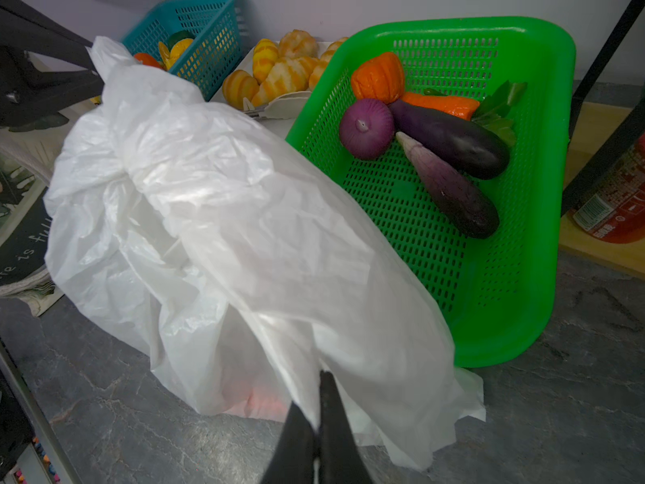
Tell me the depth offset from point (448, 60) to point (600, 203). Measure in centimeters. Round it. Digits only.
-12
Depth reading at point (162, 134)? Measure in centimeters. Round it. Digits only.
11
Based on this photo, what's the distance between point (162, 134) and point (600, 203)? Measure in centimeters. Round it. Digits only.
34
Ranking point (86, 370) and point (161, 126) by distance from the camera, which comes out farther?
point (86, 370)
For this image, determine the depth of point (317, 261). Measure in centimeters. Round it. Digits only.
10
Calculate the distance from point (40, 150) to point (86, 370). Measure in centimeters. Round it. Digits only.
27
